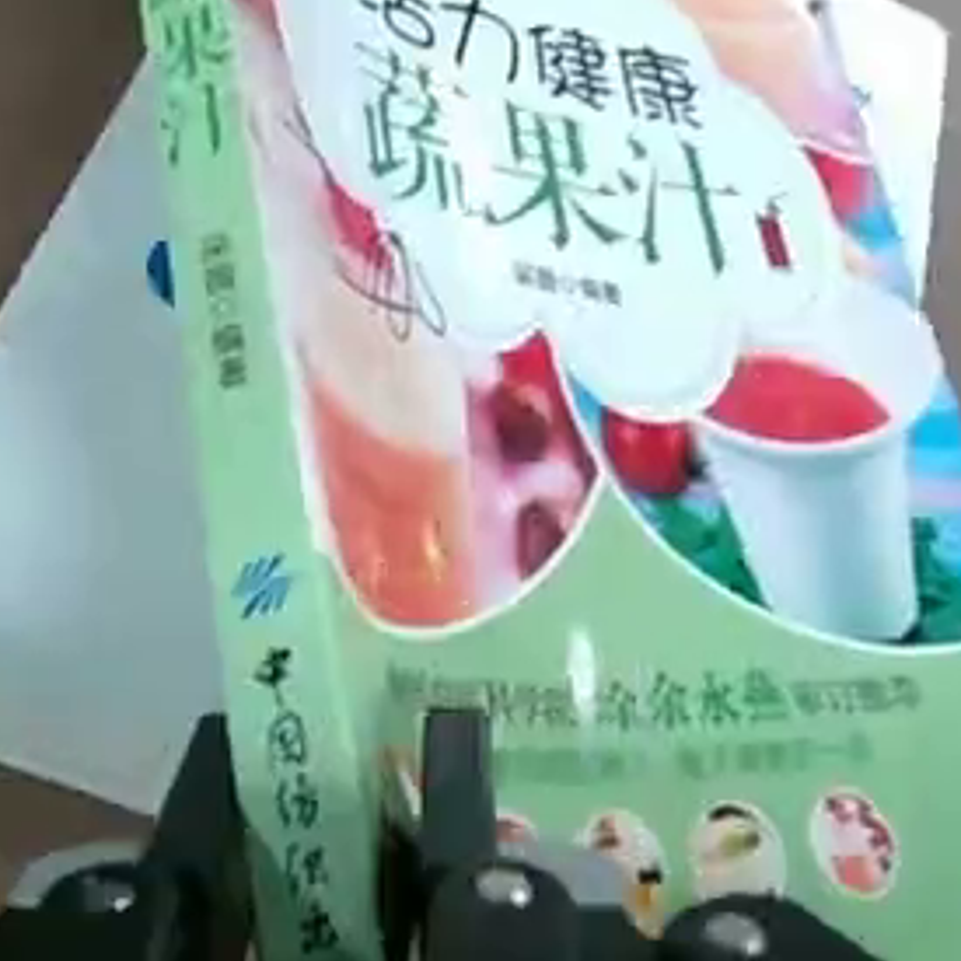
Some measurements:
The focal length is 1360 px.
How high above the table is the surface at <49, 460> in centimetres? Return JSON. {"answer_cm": 4.2}
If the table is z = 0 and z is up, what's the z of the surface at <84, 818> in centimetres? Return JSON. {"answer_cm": 0.0}
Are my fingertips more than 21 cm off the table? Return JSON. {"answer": false}
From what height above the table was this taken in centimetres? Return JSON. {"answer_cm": 24.6}
